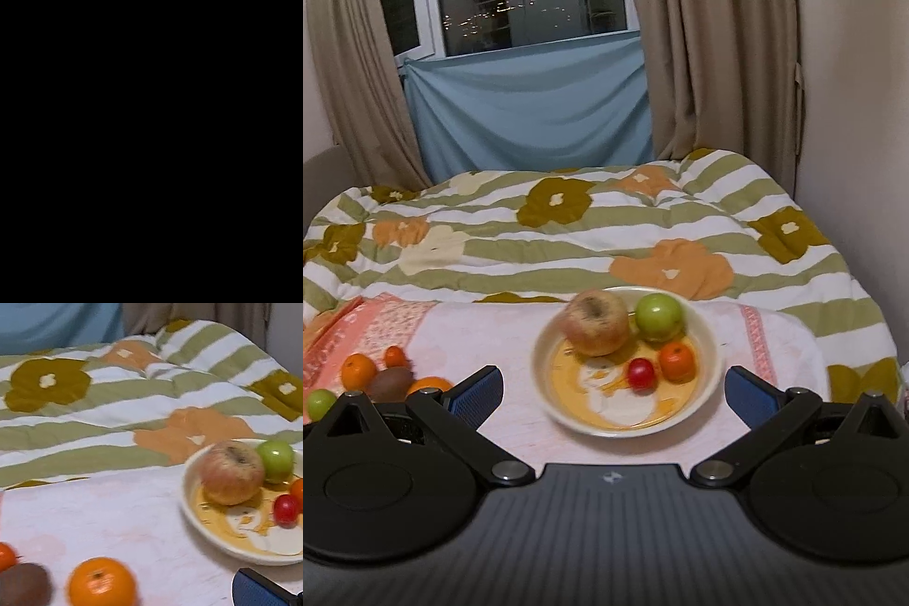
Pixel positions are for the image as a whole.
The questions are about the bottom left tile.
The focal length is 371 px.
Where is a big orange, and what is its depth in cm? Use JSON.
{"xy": [104, 591], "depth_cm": 29.4}
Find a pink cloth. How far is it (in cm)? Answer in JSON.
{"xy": [151, 521], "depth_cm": 40.9}
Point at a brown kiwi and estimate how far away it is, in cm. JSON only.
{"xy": [23, 593], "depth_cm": 31.0}
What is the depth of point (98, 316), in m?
1.48
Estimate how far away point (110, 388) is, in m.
0.94
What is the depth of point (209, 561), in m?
0.36
